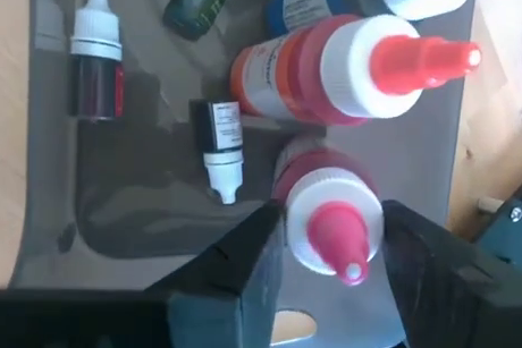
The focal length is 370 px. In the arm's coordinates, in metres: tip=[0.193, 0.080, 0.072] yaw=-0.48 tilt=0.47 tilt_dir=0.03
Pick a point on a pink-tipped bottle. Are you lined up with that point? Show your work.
Pink-tipped bottle: pixel (325, 220)
Where the gripper would land: (332, 219)
Gap right in the image ≈ -0.009 m
Gap up in the image ≈ 0.005 m
Image right, in the arm's axes = (cos(yaw), sin(yaw)) = (cos(-0.48), sin(-0.48)) = (0.887, -0.462)
Image up, in the arm's axes = (-sin(yaw), cos(yaw)) = (0.462, 0.887)
Move = gap right · image right + gap up · image up = -0.009 · (0.887, -0.462) + 0.005 · (0.462, 0.887) = (-0.006, 0.009) m
Goal = tip + move = (0.193, 0.080) + (-0.006, 0.009) = (0.187, 0.089) m
Distance to move = √((-0.006)² + 0.009²) = 0.011 m
Lined up (within 0.02 m)? 0.011 < 0.02, so yes
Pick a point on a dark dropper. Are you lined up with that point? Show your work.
Dark dropper: pixel (222, 152)
Where the gripper would land: (332, 219)
Gap right in the image ≈ -0.017 m
Gap up in the image ≈ 0.013 m
Image right, in the arm's axes = (cos(yaw), sin(yaw)) = (cos(-0.48), sin(-0.48)) = (0.887, -0.462)
Image up, in the arm's axes = (-sin(yaw), cos(yaw)) = (0.462, 0.887)
Move = gap right · image right + gap up · image up = -0.017 · (0.887, -0.462) + 0.013 · (0.462, 0.887) = (-0.009, 0.019) m
Goal = tip + move = (0.193, 0.080) + (-0.009, 0.019) = (0.184, 0.099) m
Distance to move = √((-0.009)² + 0.019²) = 0.021 m
Lined up (within 0.02 m)? 0.021 ≥ 0.02, so no
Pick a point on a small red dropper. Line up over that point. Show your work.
Small red dropper: pixel (97, 61)
Where the gripper would land: (332, 219)
Gap right in the image ≈ -0.063 m
Gap up in the image ≈ 0.050 m
Image right, in the arm's axes = (cos(yaw), sin(yaw)) = (cos(-0.48), sin(-0.48)) = (0.887, -0.462)
Image up, in the arm's axes = (-sin(yaw), cos(yaw)) = (0.462, 0.887)
Move = gap right · image right + gap up · image up = -0.063 · (0.887, -0.462) + 0.050 · (0.462, 0.887) = (-0.033, 0.073) m
Goal = tip + move = (0.193, 0.080) + (-0.033, 0.073) = (0.160, 0.153) m
Distance to move = √((-0.033)² + 0.073²) = 0.080 m
Lined up before the move (within 0.02 m)? 0.080 ≥ 0.02, so no
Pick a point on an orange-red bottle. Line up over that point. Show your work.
Orange-red bottle: pixel (330, 67)
Where the gripper would land: (332, 219)
Gap right in the image ≈ -0.003 m
Gap up in the image ≈ 0.043 m
Image right, in the arm's axes = (cos(yaw), sin(yaw)) = (cos(-0.48), sin(-0.48)) = (0.887, -0.462)
Image up, in the arm's axes = (-sin(yaw), cos(yaw)) = (0.462, 0.887)
Move = gap right · image right + gap up · image up = -0.003 · (0.887, -0.462) + 0.043 · (0.462, 0.887) = (0.017, 0.040) m
Goal = tip + move = (0.193, 0.080) + (0.017, 0.040) = (0.210, 0.120) m
Distance to move = √(0.017² + 0.040²) = 0.043 m
Lined up before the move (within 0.02 m)? 0.043 ≥ 0.02, so no
